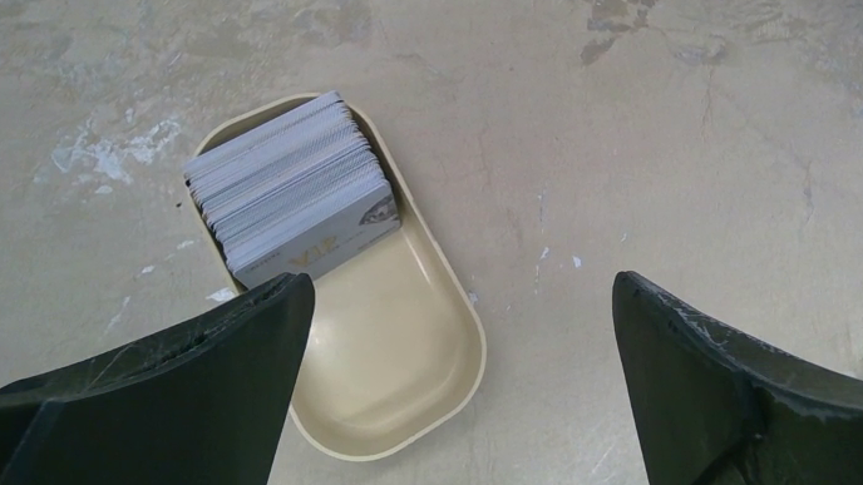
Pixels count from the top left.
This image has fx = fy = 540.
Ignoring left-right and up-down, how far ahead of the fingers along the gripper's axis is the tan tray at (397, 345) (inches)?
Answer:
About 2.5 inches.
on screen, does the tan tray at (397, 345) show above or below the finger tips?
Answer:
Below.
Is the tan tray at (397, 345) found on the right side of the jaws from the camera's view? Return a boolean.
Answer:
False
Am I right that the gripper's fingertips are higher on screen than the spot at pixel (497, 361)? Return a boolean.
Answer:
True.
